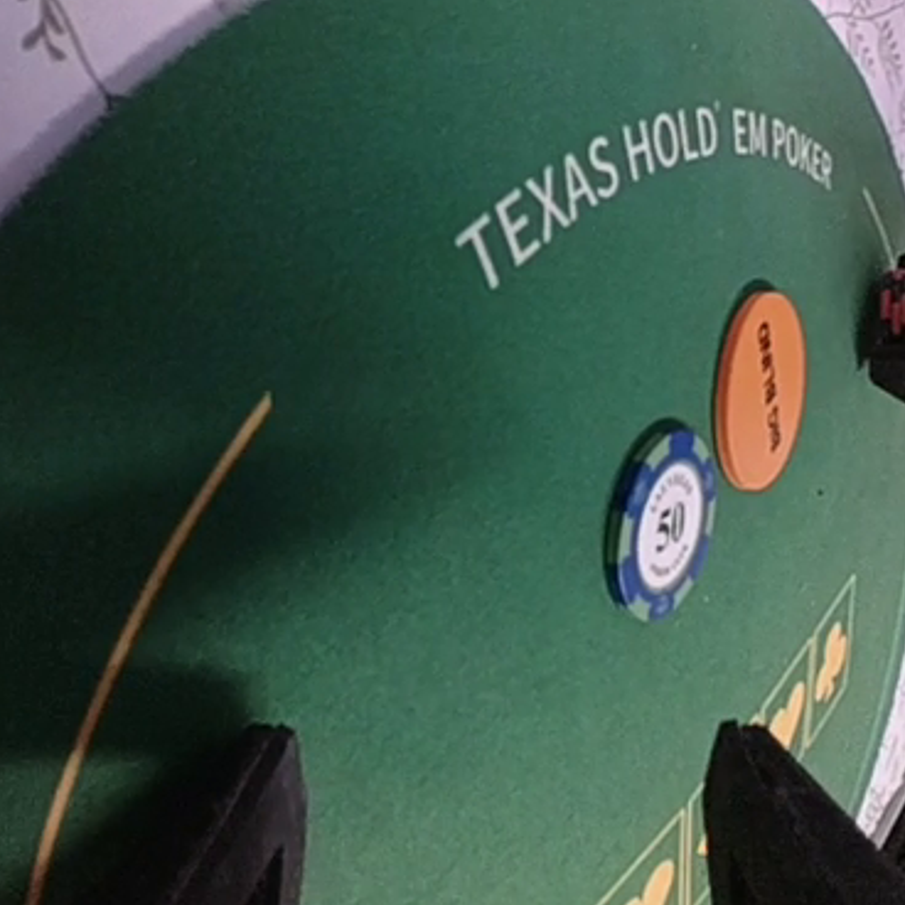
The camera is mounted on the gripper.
left/right shift for the orange button located at (761, 397) = Right 0.061 meters
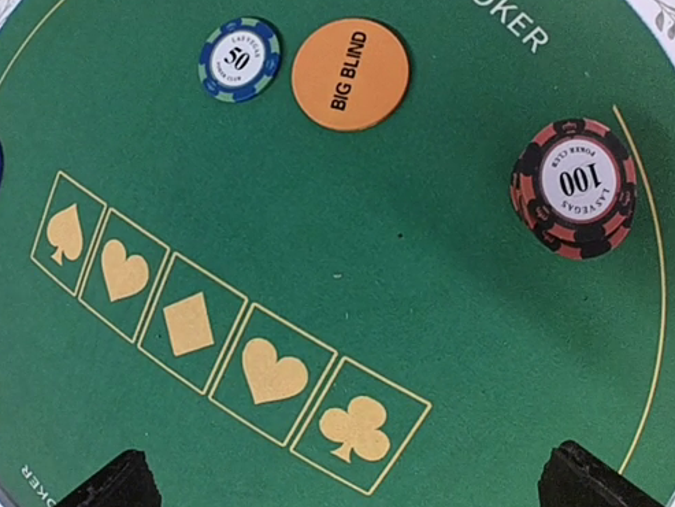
left/right shift for the orange disc located at (351, 71) = Right 0.002 meters
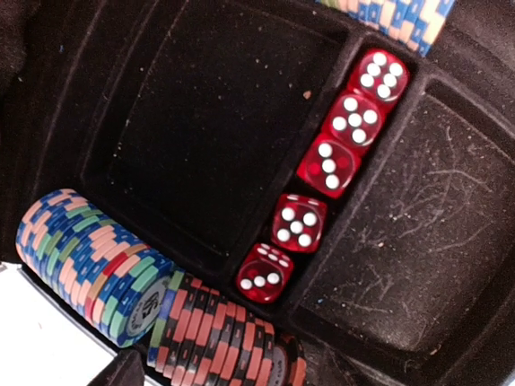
left/right shift for the black foam case located at (170, 109) = Left 0.024 meters
